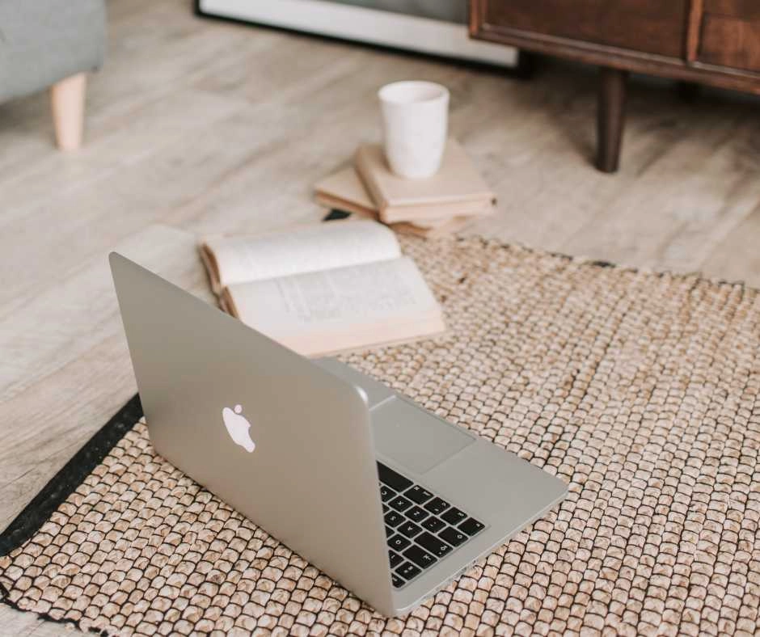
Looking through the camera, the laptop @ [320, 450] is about 1.13 m away.
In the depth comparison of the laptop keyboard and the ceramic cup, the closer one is the laptop keyboard.
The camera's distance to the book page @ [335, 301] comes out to 1.50 m.
